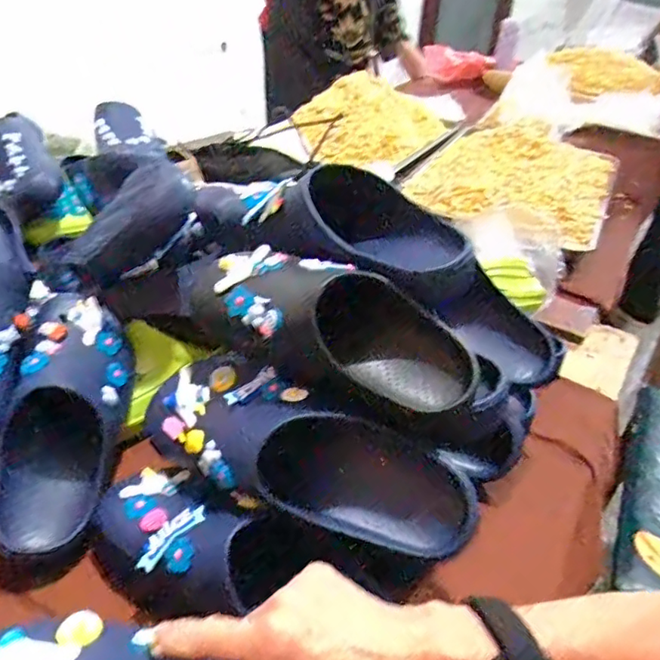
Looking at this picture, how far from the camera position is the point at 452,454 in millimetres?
603

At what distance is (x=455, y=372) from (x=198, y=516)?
0.795 feet

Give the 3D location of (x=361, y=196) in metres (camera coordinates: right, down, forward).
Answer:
(0.028, -0.121, 0.523)

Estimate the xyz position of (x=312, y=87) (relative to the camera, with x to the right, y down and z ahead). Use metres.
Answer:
(-0.052, -0.711, 1.690)

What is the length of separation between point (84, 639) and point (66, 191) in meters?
0.89

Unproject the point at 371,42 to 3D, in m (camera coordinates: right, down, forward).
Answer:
(0.115, -0.789, 1.585)

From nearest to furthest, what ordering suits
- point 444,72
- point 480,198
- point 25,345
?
point 25,345
point 480,198
point 444,72

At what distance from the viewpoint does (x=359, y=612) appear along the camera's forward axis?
1.051 ft

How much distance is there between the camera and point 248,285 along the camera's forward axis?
1.635 feet

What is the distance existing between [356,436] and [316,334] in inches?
3.56

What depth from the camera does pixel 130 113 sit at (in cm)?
102.3

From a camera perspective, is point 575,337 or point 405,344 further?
point 575,337

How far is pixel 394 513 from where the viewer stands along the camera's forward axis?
1.539 ft

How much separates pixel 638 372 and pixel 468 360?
1.56m

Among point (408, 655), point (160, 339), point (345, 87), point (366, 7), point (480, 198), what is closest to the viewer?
point (408, 655)

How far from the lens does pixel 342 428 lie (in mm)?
475

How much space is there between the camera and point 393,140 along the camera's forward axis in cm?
132.1

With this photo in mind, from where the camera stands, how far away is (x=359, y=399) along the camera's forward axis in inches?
18.52

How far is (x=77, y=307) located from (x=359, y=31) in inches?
50.72

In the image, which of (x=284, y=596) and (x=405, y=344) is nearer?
(x=284, y=596)

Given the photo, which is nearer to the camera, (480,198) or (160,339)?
(160,339)

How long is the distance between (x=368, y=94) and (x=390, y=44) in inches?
18.26

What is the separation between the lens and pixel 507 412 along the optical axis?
613 millimetres
